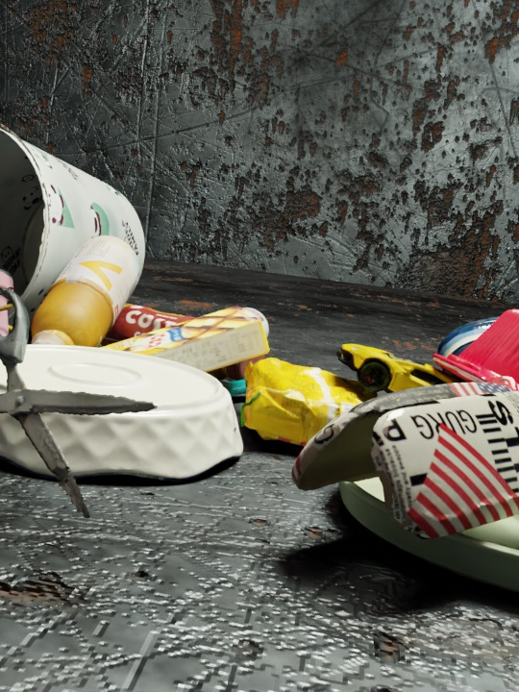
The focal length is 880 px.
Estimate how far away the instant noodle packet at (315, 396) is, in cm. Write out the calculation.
Edges: (246, 368), (371, 396)
Physical size ≈ 9.5 cm
Apparent size = √((371 − 246)² + (396 − 368)²) = 128 px
Depth = focal length × physical size / apparent size = 880 × 9.5 / 128 = 65.3 cm
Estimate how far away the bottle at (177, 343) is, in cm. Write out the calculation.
Edges: (108, 348), (256, 310)
Physical size ≈ 14.8 cm
Apparent size = √((256 − 108)² + (348 − 310)²) = 153 px
Depth = focal length × physical size / apparent size = 880 × 14.8 / 153 = 85.1 cm
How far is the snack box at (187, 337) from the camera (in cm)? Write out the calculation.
Edges: (114, 349), (255, 309)
Physical size ≈ 12.3 cm
Apparent size = √((255 − 114)² + (349 − 309)²) = 147 px
Depth = focal length × physical size / apparent size = 880 × 12.3 / 147 = 73.6 cm
